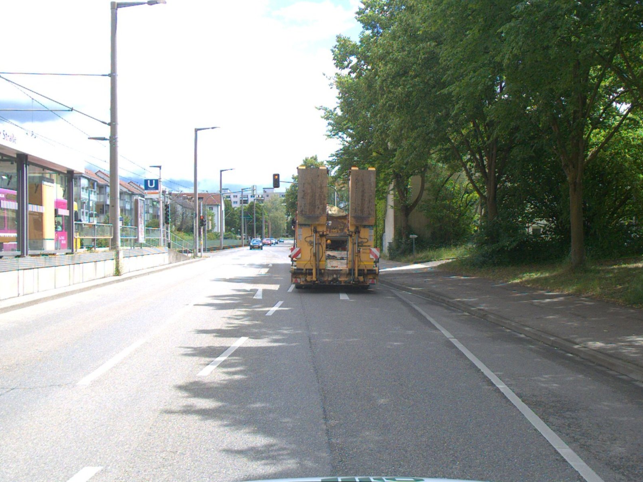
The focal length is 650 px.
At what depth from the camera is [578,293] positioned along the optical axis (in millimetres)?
15543

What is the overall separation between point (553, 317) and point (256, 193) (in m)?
57.8

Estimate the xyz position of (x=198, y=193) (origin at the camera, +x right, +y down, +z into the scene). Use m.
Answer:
(-9.63, -3.55, 50.99)

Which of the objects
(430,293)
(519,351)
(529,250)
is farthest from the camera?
(529,250)

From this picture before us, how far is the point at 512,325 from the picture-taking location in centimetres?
1169

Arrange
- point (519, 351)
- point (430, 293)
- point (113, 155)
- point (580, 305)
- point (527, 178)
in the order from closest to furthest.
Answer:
1. point (519, 351)
2. point (580, 305)
3. point (430, 293)
4. point (113, 155)
5. point (527, 178)

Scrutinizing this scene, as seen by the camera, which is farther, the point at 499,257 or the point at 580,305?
the point at 499,257

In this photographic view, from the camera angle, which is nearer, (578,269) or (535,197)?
(578,269)

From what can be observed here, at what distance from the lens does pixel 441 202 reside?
41423 mm

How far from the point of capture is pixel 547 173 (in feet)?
82.4

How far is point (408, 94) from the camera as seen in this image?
1692cm

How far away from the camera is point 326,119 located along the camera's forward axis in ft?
133

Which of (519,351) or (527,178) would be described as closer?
(519,351)

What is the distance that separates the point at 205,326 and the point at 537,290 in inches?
375

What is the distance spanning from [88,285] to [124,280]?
110 inches

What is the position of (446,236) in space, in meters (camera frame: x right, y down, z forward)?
(7.71, -0.25, 39.84)

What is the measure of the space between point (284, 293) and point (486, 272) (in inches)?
347

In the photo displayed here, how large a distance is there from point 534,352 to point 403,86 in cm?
982

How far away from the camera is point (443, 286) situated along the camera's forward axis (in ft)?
64.3

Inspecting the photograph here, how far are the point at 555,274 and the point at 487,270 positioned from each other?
17.8 feet

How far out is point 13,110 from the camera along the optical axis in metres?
23.1

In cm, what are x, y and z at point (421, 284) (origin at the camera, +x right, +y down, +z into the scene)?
(323, 134, 2082)

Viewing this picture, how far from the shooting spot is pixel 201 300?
1633 cm
